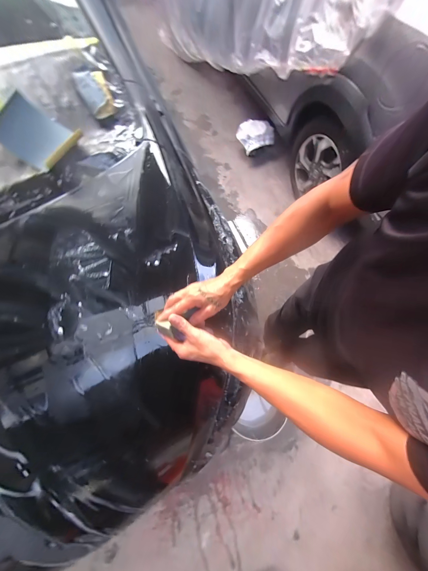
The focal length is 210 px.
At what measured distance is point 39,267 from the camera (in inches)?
20.04

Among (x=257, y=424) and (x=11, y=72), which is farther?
(x=257, y=424)

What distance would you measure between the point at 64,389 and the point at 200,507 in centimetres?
116.9

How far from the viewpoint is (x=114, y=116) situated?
631mm

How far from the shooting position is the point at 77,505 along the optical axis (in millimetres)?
474

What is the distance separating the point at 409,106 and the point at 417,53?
0.165 metres

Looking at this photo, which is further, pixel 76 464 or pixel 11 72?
pixel 11 72

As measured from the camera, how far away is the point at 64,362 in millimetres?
485

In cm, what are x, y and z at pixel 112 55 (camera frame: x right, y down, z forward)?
(-30.3, -68.9, 62.0)

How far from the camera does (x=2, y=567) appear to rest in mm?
465

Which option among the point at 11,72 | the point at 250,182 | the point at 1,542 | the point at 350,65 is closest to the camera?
the point at 1,542

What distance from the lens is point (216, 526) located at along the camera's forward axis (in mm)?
1110

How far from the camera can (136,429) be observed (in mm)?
497

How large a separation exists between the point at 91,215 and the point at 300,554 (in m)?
1.870

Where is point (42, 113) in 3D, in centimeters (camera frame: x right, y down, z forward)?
(-46.4, -46.5, 56.0)

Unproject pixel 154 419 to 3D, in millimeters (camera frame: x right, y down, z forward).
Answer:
(-149, 334, 513)

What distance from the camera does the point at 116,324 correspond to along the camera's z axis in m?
0.516

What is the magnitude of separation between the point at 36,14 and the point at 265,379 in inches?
42.89

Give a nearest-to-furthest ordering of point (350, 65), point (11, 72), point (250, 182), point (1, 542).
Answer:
point (1, 542), point (11, 72), point (350, 65), point (250, 182)

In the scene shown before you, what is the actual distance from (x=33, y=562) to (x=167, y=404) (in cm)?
43.6

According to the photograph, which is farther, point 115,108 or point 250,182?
point 250,182

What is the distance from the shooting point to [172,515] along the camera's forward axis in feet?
3.689

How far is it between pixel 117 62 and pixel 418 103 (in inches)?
43.65
